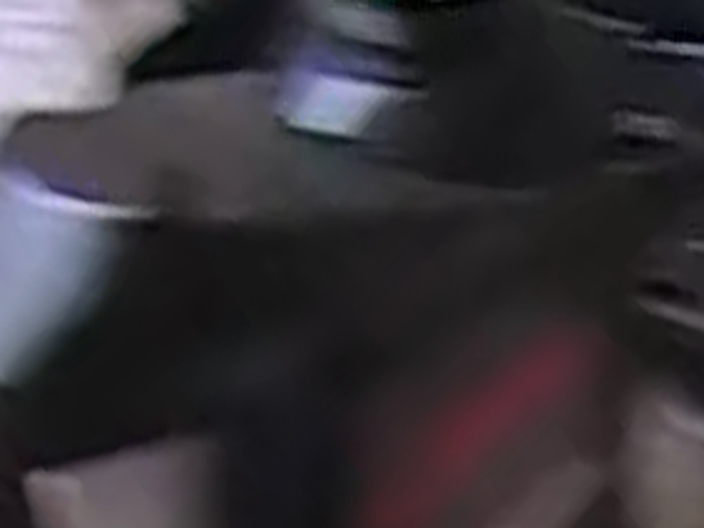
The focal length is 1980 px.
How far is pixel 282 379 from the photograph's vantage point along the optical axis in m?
0.452

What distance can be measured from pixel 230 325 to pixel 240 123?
62 millimetres

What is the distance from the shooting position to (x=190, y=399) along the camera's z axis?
435mm

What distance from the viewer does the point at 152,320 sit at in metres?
0.411

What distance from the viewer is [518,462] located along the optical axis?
53.4 cm

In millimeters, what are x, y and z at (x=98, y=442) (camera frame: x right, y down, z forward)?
(-54, 38, 425)

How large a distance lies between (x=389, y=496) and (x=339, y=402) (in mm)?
46

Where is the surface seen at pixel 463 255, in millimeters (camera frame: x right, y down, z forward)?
(27, -2, 472)

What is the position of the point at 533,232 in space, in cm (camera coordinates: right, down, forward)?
(4.5, -0.8, 48.8)

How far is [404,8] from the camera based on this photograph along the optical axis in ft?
1.481

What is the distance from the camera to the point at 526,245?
48.7 cm

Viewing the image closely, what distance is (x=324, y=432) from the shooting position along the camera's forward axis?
0.475m

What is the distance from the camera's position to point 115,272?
1.308ft

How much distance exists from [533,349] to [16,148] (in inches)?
6.21

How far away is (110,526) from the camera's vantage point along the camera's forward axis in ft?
1.786
